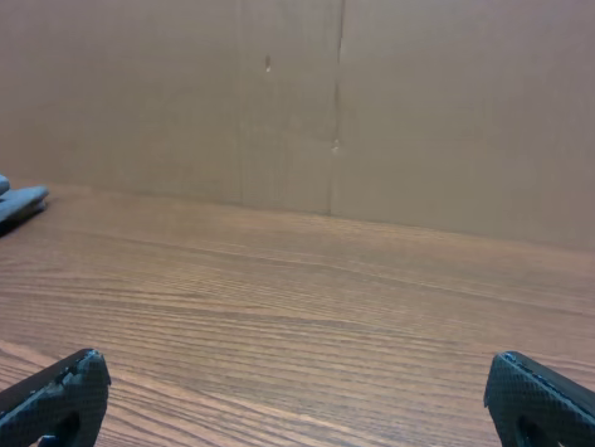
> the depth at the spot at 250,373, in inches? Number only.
13.6
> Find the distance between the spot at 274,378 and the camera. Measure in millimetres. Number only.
341
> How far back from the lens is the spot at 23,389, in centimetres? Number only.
7.0
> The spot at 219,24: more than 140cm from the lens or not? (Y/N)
N
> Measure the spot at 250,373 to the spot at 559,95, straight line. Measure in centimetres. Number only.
48.9
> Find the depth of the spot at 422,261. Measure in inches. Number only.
20.7
